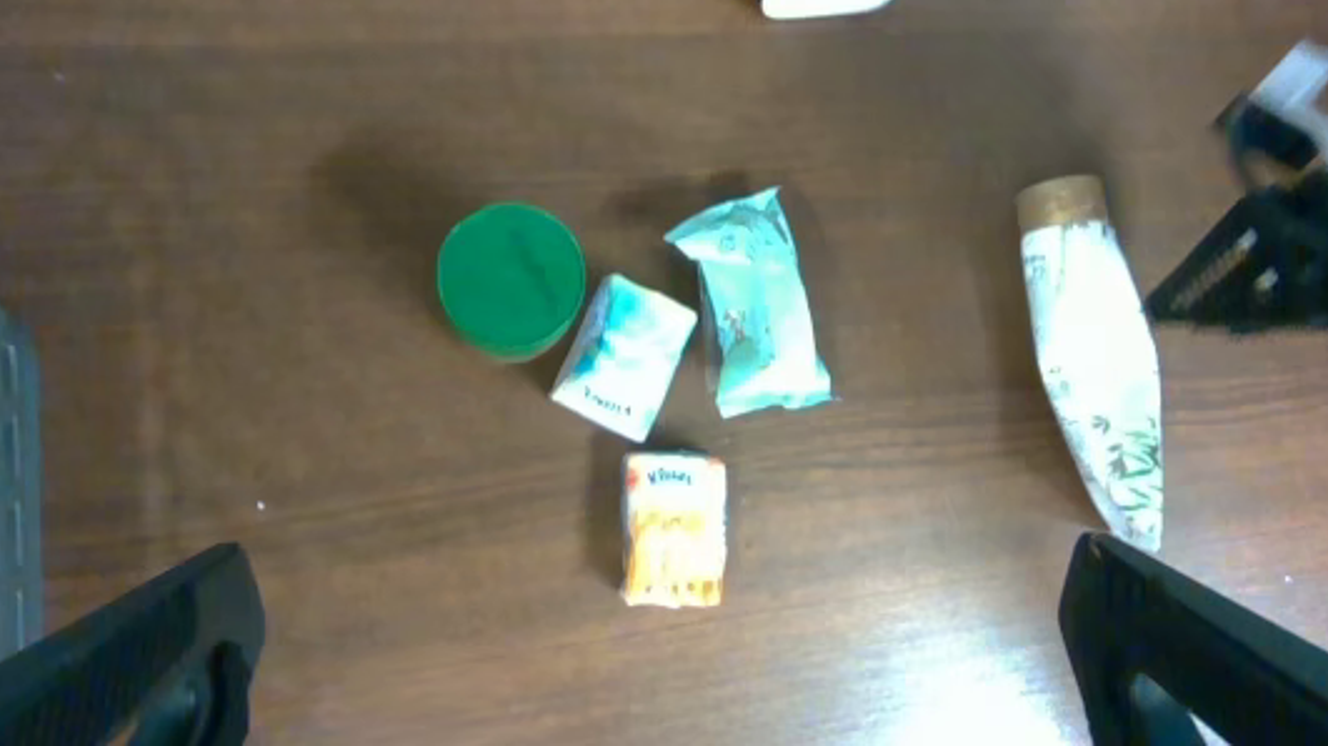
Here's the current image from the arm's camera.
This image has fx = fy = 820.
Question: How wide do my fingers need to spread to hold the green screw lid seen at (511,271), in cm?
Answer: 6 cm

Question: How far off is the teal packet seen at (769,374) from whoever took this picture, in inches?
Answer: 16 in

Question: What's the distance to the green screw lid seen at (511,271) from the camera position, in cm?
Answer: 36 cm

